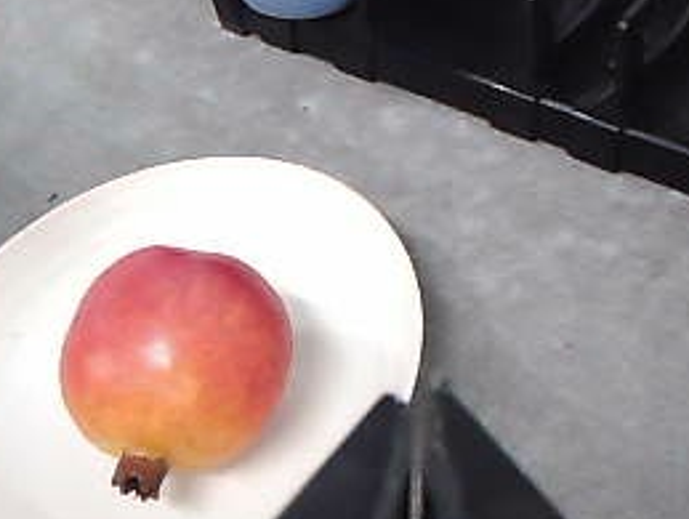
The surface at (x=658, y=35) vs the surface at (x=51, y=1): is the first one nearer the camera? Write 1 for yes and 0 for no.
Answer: 1
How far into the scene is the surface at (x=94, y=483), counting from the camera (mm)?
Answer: Approx. 455mm.
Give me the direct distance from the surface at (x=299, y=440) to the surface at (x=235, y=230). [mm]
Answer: Approx. 106mm.
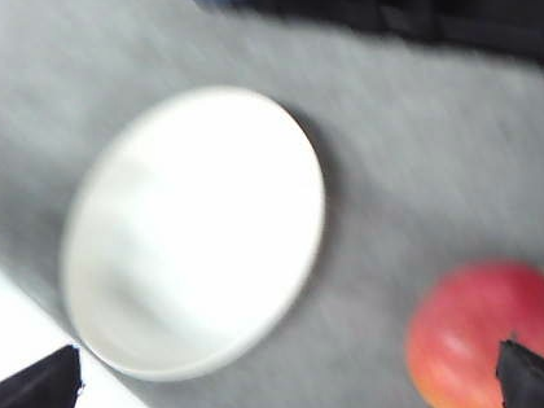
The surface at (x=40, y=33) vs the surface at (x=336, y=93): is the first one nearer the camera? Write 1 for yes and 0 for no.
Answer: 0
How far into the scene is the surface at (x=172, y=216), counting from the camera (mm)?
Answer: Approx. 429mm.
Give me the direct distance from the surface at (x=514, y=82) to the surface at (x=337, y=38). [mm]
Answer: Approx. 133mm.
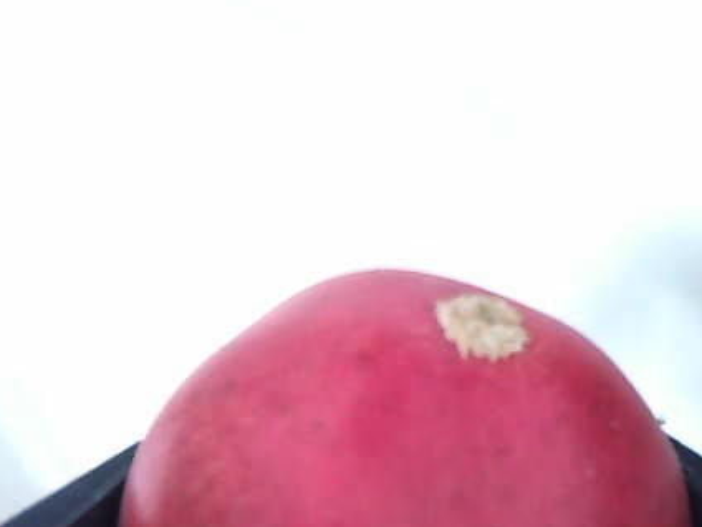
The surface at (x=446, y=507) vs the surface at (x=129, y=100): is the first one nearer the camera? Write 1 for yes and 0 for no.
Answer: 1
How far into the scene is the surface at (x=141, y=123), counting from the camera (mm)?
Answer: Approx. 169mm.
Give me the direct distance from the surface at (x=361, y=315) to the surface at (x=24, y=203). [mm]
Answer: Approx. 116mm.
